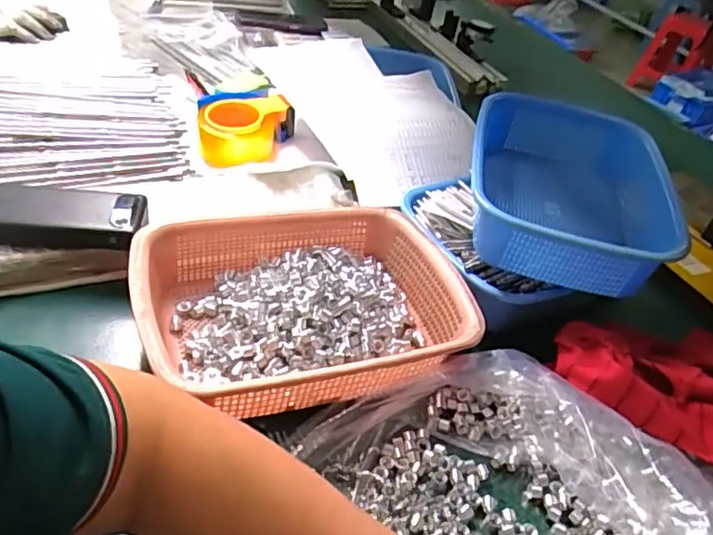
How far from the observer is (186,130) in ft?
2.456

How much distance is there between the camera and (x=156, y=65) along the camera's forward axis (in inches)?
37.74

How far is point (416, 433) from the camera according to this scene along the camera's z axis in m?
0.497

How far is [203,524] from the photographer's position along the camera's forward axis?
30.9 centimetres

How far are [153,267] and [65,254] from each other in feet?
0.297

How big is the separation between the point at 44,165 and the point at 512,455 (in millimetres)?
563

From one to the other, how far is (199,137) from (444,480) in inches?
20.85

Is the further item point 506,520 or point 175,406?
point 506,520

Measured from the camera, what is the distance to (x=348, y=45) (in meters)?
0.952

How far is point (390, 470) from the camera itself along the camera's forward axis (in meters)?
0.469

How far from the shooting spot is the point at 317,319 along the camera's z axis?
52.7 centimetres

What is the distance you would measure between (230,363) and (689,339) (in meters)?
0.506

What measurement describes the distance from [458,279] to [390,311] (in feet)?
0.271

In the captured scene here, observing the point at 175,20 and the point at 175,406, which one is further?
the point at 175,20

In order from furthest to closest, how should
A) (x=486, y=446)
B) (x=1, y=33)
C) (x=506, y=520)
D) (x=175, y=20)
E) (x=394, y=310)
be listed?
(x=175, y=20) → (x=1, y=33) → (x=394, y=310) → (x=486, y=446) → (x=506, y=520)

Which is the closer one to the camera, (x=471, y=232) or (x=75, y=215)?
(x=75, y=215)

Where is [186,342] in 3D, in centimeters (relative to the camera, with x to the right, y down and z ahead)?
(-15.4, 6.8, 52.5)

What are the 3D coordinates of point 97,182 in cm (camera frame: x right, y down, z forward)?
(-28.4, -9.3, 63.8)

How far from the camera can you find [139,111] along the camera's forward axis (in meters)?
0.737

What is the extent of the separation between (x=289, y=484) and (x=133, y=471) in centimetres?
8.3

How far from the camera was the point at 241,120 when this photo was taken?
0.791 meters

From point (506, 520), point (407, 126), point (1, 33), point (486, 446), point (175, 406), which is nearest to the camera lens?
point (175, 406)

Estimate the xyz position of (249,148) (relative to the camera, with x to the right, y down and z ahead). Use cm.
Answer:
(-14.5, -16.2, 78.8)
